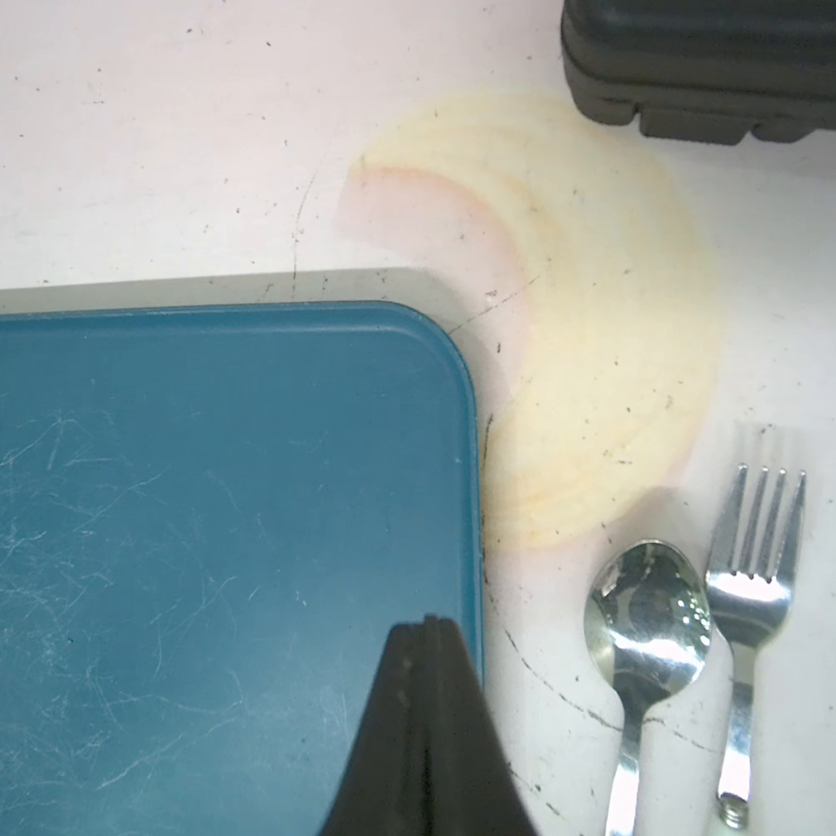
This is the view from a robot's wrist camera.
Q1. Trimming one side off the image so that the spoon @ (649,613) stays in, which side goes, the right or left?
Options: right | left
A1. left

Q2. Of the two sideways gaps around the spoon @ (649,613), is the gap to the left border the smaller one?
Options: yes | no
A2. no

